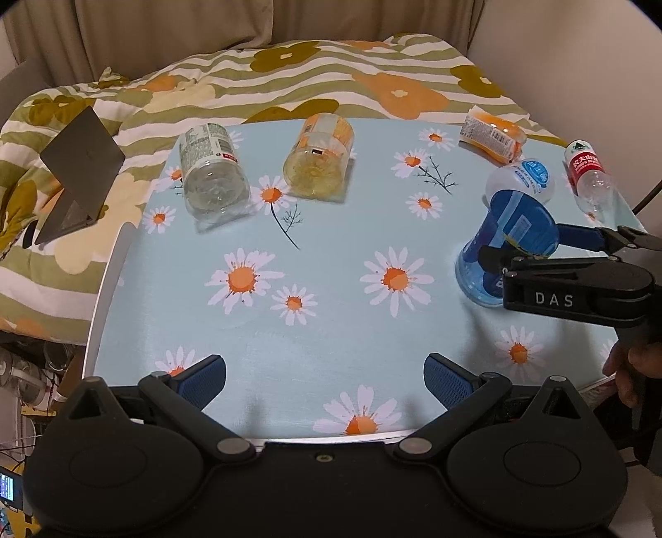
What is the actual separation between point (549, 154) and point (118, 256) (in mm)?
620

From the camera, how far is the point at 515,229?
198mm

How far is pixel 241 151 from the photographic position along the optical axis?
34.9 centimetres

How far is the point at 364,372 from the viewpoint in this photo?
0.732 feet

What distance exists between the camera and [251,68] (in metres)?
0.882

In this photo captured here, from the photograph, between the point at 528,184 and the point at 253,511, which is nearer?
the point at 253,511

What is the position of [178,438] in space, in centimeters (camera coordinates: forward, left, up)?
(5.9, 3.4, -3.5)

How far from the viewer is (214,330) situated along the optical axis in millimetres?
238

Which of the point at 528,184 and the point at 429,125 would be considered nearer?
the point at 528,184

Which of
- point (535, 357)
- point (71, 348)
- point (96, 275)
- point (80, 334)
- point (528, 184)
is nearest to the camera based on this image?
point (535, 357)

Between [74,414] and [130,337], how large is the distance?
0.590ft

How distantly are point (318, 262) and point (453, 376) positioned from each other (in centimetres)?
17.8

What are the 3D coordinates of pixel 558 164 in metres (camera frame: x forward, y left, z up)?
(0.372, -0.387, 0.202)

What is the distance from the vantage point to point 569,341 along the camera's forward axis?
0.231m

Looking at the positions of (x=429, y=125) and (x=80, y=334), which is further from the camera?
(x=80, y=334)

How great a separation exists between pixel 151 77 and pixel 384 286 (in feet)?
4.310

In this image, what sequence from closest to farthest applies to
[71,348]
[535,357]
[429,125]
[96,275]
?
[535,357], [429,125], [96,275], [71,348]

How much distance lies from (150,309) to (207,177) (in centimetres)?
12.9

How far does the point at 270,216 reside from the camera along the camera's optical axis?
0.974 feet

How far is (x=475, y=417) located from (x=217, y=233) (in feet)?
0.904

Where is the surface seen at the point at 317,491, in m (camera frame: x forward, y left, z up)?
(0.049, 0.001, -0.038)

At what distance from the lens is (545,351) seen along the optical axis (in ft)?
0.746

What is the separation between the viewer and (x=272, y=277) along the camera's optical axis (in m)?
0.263
